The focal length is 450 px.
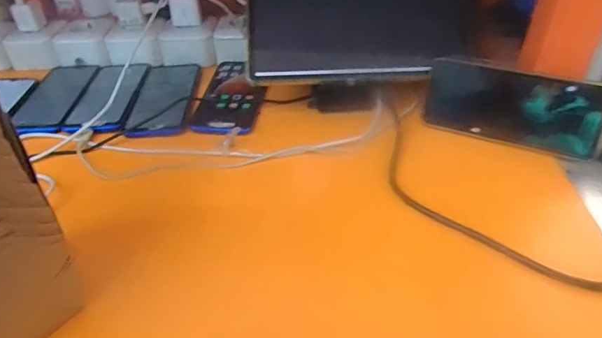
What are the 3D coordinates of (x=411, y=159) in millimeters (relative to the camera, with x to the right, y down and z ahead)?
(112, -11, 478)

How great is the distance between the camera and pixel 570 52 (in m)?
0.460

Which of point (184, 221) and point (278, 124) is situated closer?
point (184, 221)

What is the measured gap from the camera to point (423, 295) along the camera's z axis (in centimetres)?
42.5

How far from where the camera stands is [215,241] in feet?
1.417

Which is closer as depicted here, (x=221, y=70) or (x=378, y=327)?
(x=378, y=327)

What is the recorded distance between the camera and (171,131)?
20.98 inches

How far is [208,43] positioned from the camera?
64.2cm

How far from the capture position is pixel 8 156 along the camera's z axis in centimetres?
22.4

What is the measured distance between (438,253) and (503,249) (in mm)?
56

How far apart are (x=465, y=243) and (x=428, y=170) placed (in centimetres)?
7.8

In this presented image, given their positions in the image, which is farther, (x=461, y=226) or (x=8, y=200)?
(x=461, y=226)

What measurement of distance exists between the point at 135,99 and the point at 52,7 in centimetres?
30.2

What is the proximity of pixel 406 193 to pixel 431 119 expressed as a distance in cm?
11.2

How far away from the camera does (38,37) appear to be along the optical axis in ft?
2.202

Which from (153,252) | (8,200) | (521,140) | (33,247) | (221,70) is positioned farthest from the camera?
(221,70)

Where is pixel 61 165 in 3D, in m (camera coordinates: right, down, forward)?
(-0.261, -0.003, 0.468)

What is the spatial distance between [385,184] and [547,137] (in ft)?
0.563

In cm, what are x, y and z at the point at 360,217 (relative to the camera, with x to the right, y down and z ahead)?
(5.6, 4.6, 45.2)

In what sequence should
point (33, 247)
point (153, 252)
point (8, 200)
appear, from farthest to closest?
point (153, 252) → point (33, 247) → point (8, 200)

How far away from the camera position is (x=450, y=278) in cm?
42.4

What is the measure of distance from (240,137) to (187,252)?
14.4 centimetres

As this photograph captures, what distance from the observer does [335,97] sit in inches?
22.72
